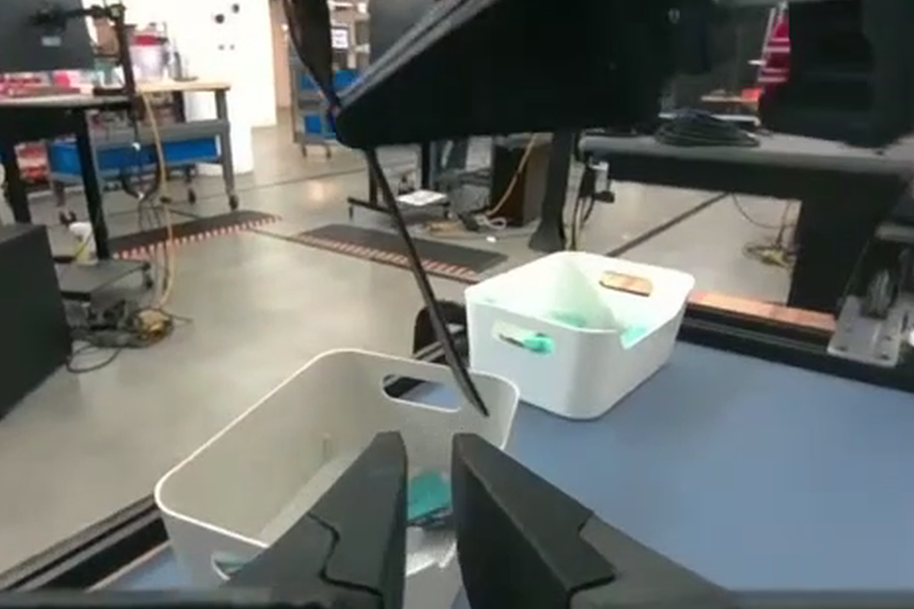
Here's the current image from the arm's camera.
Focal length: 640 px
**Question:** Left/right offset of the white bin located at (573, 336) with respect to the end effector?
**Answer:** About 14.0 cm to the right, I think.

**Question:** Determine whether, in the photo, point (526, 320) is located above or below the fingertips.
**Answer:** Point (526, 320) appears above the fingertips in the photo.

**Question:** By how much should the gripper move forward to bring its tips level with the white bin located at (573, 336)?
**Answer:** 35.6 cm ahead.

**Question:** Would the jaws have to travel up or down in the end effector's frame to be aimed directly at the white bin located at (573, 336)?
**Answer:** The gripper should go down.

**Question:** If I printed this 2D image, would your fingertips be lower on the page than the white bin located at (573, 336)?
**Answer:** Yes.

